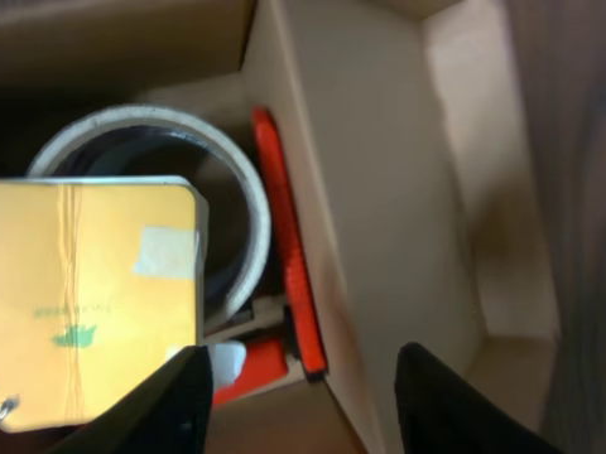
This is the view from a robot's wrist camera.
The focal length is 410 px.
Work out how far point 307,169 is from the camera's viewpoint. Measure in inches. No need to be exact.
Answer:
6 inches.
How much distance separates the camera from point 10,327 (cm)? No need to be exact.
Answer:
13 centimetres.
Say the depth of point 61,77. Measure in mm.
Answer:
165 millimetres.
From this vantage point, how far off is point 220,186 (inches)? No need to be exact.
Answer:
9 inches.
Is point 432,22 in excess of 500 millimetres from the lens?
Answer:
No.
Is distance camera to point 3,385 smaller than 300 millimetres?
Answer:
Yes.
